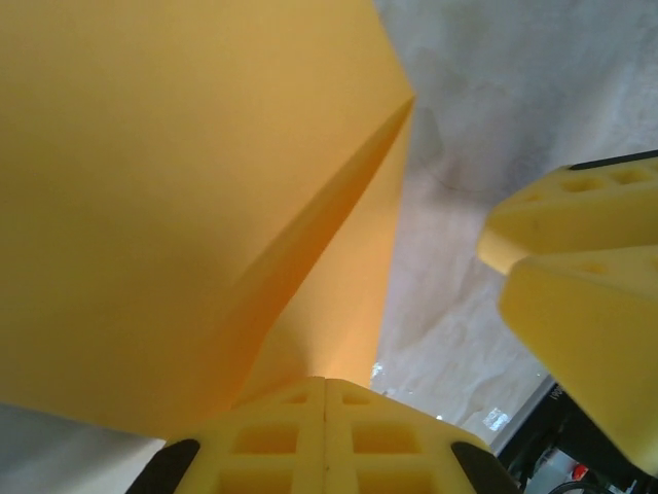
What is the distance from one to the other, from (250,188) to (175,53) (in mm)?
27

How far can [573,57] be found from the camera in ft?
0.494

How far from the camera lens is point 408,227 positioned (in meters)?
0.121

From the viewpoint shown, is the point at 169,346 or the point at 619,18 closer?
the point at 169,346

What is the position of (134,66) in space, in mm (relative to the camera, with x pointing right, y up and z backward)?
(-28, 28, -60)

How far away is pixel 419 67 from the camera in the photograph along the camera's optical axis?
0.100 m

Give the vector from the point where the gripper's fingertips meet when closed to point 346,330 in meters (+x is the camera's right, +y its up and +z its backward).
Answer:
(0.006, 0.011, -0.023)

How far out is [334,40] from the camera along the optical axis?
8.1 cm

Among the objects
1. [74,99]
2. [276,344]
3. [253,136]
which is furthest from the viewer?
[276,344]

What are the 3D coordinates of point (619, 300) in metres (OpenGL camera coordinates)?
(0.047, -0.008, -0.063)

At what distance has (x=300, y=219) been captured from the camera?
0.303 ft

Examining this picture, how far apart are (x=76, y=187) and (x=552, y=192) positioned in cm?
10.4

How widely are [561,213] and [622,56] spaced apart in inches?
5.57

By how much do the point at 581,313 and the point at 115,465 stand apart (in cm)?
9.6

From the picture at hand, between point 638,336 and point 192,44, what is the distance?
83 millimetres

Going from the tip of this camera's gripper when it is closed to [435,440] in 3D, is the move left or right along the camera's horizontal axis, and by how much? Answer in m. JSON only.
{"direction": "right", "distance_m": 0.017}

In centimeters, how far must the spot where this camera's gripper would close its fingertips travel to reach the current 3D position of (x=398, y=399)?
7.6

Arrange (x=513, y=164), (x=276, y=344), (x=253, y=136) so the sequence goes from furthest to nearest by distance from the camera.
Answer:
(x=513, y=164) > (x=276, y=344) > (x=253, y=136)

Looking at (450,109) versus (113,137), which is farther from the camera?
(450,109)

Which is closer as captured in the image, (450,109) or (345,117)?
(345,117)

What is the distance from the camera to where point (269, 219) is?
0.087 meters

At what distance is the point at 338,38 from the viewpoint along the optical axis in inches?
3.20

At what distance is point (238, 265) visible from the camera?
0.281 feet

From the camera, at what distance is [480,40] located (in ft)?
0.364

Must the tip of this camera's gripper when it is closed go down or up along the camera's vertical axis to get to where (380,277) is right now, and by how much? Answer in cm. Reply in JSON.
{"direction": "up", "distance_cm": 2.6}

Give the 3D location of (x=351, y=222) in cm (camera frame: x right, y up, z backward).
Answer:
(0.7, 0.7, -10.3)
